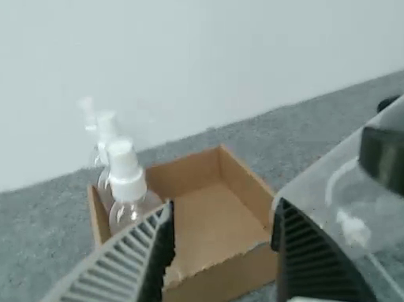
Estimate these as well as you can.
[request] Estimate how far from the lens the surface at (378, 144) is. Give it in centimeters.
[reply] 10.1 cm.
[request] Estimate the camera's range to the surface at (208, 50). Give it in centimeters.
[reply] 53.6 cm.
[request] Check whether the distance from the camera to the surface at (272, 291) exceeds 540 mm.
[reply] No.
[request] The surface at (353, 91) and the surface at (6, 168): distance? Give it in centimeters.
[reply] 59.5 cm.
